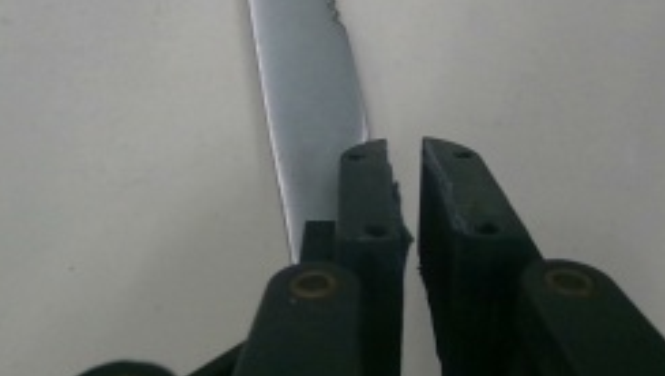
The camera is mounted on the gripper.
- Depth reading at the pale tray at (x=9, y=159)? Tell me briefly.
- Close to 0.123 m.
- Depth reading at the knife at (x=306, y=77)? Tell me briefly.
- Close to 0.128 m.
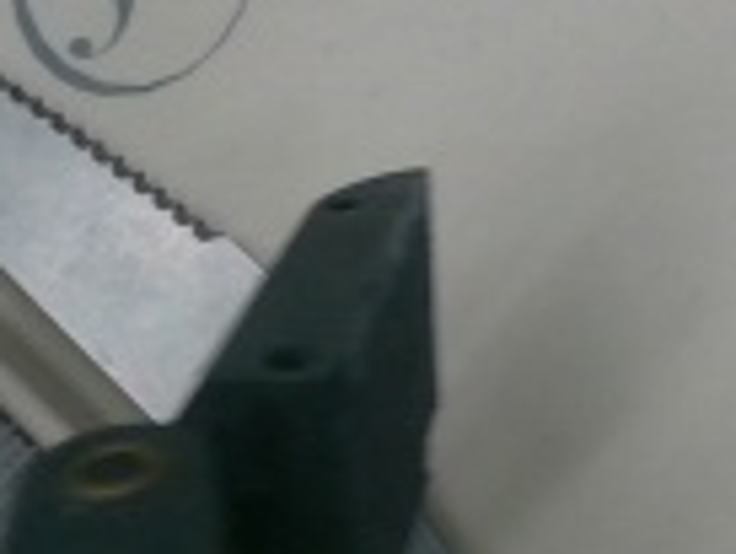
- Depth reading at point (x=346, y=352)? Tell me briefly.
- Close to 0.075 m.
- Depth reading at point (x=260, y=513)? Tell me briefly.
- Close to 0.074 m.
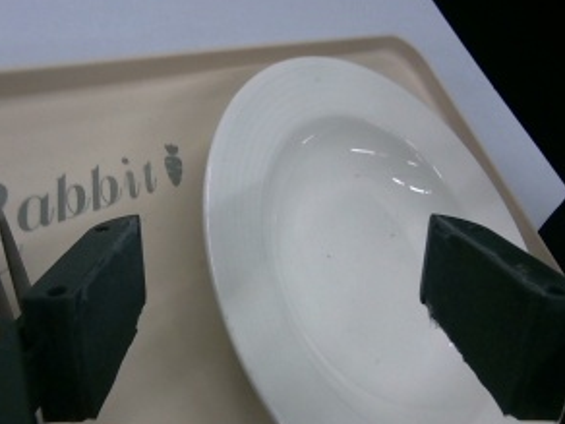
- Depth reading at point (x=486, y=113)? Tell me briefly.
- Close to 0.415 m.
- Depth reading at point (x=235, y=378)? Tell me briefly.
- Close to 0.162 m.
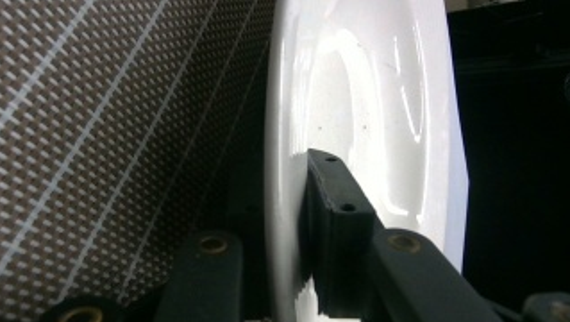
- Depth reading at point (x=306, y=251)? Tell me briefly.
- Close to 0.086 m.
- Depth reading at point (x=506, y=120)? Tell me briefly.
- Close to 1.339 m.
